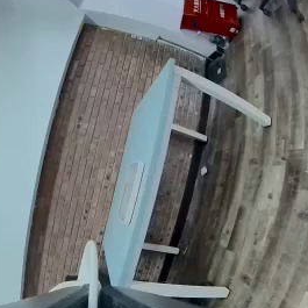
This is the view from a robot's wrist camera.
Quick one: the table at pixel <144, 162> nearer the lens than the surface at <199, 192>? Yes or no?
yes

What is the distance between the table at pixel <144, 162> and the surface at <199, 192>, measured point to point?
That's roughly 1.01 m.

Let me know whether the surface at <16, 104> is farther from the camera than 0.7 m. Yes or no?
yes

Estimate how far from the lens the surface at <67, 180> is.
Roughly 1.43 m from the viewpoint.

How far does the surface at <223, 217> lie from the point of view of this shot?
I'd say 1.32 m.

